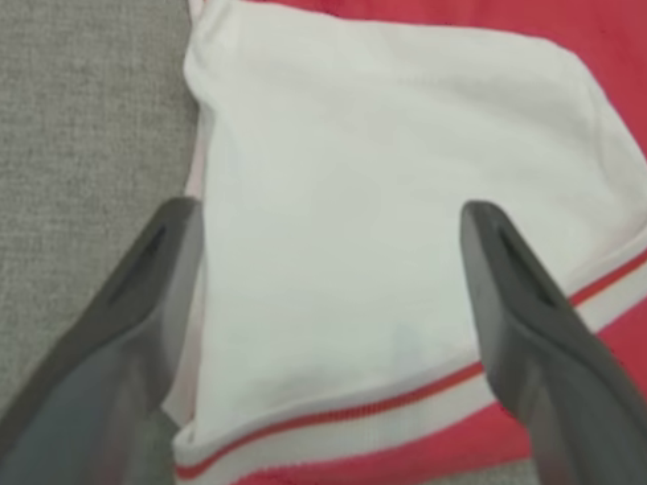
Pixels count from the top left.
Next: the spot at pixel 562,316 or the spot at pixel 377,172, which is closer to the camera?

spot at pixel 562,316

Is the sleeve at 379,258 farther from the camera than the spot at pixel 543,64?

no

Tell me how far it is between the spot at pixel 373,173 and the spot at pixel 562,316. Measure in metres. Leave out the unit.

0.087

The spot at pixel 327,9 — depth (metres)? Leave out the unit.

0.187

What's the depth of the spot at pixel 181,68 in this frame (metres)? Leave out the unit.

0.172

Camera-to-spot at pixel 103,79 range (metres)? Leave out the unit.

0.164

